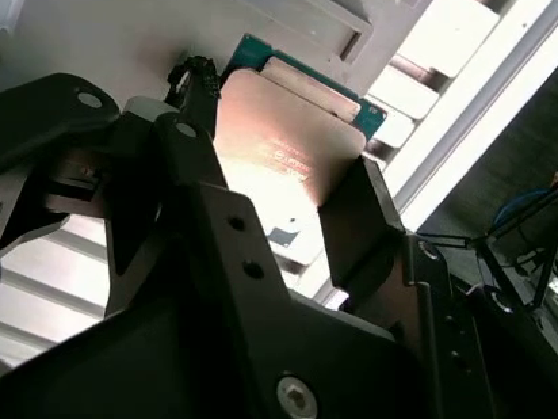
Please report the distance between the lens and the surface at x=394, y=79. Use centimeters. Round it. Say it as you would aloud.
Twenty-three centimetres
Please report the distance between the lens and the surface at x=302, y=284. Use centimeters. Round it. Say it as you would aloud.
Thirty centimetres
Please report the distance between the lens and the surface at x=350, y=118. Use centimeters. Round it. Say it as you would aloud.
Fifteen centimetres
Please report the distance between the lens and the surface at x=423, y=172. Use centimeters. Round it. Say it as you would aloud.
Twenty-six centimetres
